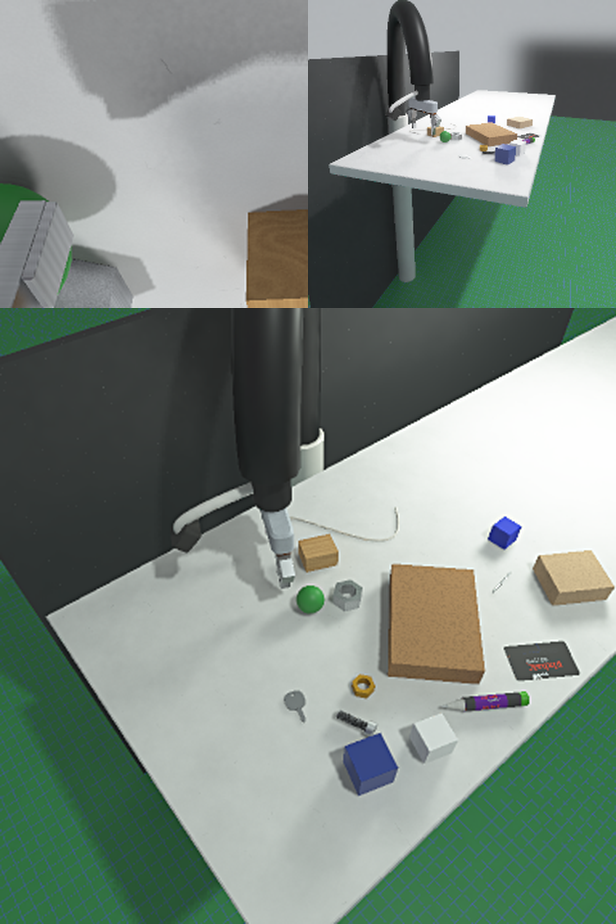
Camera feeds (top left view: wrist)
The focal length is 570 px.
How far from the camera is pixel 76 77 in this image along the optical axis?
0.142 metres

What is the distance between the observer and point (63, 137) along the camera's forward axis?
0.525 ft

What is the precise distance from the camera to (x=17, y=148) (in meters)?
0.166

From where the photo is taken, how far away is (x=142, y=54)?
0.438 ft

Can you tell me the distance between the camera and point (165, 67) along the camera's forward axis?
0.135 m
